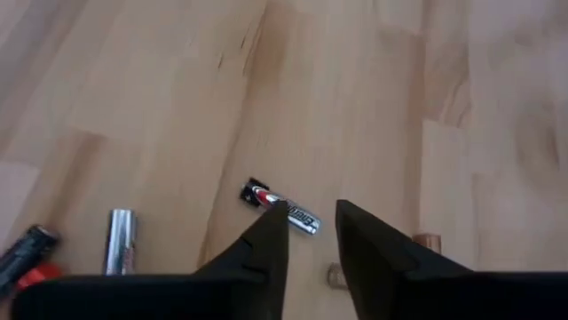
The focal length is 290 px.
[request] Hauling the red-tipped battery at (257, 195) over to the black battery at (20, 259), which side of the red-tipped battery at (257, 195) is the trailing side, left or right?
[a] right
[b] left
[reply] [a]
[request] A point one quarter of the way from the red-tipped battery at (257, 195) toward the silvery battery at (119, 258) lies on which side of the red-tipped battery at (257, 195), right or left?
[a] right
[b] left
[reply] [b]
[request] With the origin at the silvery battery at (119, 258) and x increasing to the right in the image, is the black battery at (20, 259)'s x coordinate positive or negative?
[a] negative
[b] positive
[reply] [a]
[request] In top-left-origin pixel coordinates, would checking whether the y of the red-tipped battery at (257, 195) is below the y of the black battery at (20, 259) numerically return true?
[a] yes
[b] no
[reply] [a]
